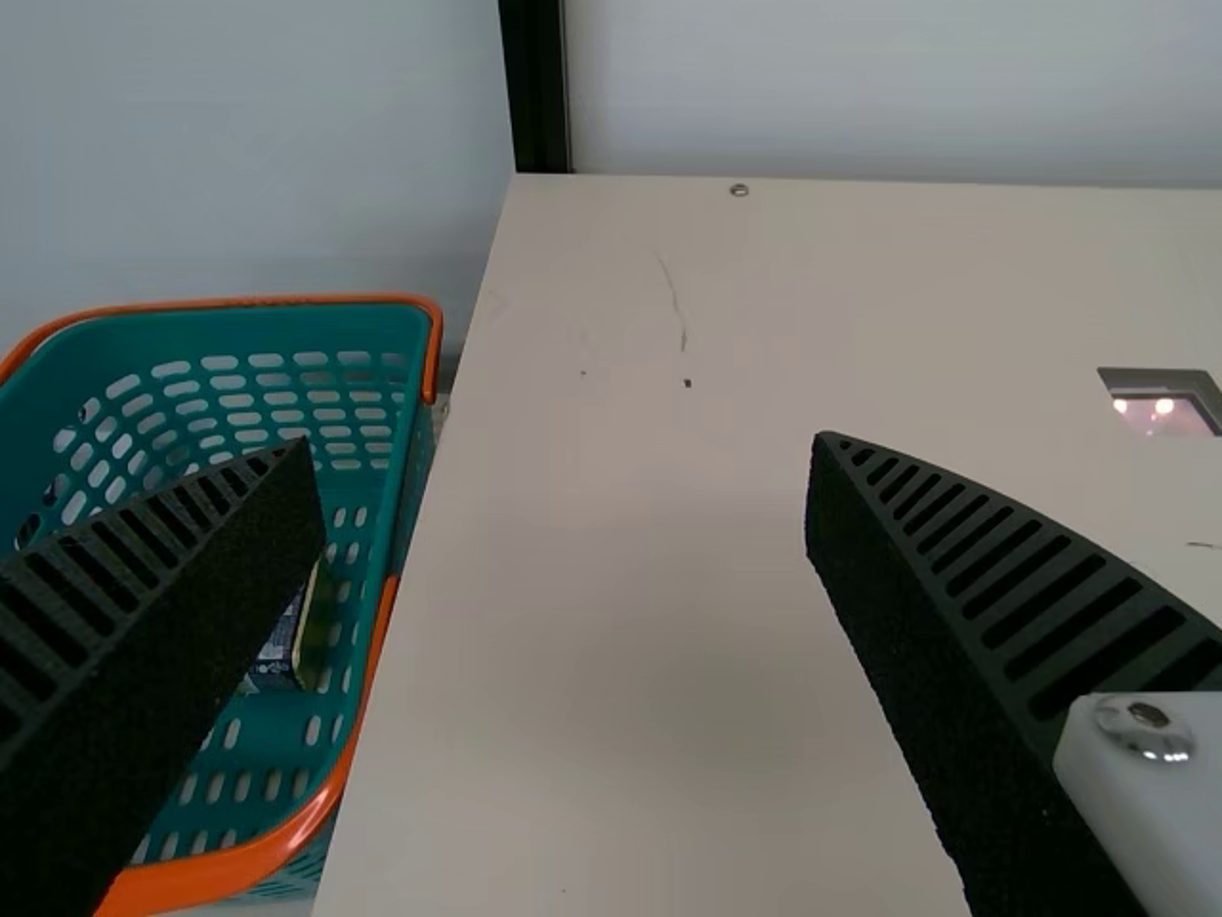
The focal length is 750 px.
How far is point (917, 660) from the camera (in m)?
0.091
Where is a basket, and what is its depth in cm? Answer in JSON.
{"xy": [125, 400], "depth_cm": 54.5}
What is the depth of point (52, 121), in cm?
59.2
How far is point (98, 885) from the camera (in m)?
0.078
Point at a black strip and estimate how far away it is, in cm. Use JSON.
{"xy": [545, 48], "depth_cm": 50.1}
